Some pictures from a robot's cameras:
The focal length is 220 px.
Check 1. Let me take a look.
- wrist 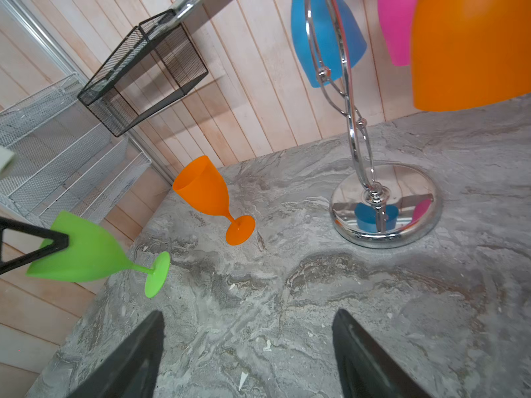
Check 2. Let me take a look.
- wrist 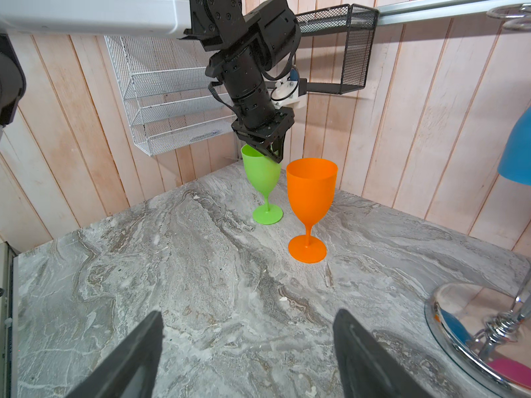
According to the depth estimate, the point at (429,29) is 44.7 cm from the camera.
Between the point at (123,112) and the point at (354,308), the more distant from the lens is the point at (123,112).
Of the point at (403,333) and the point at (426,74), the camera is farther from the point at (426,74).
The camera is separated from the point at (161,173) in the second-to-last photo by 88.7 cm.
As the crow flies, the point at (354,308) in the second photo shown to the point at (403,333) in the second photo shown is 6.3 cm.
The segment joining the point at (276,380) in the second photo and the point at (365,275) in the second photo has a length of 22.1 cm.
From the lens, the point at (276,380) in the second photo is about 27.8 cm away.
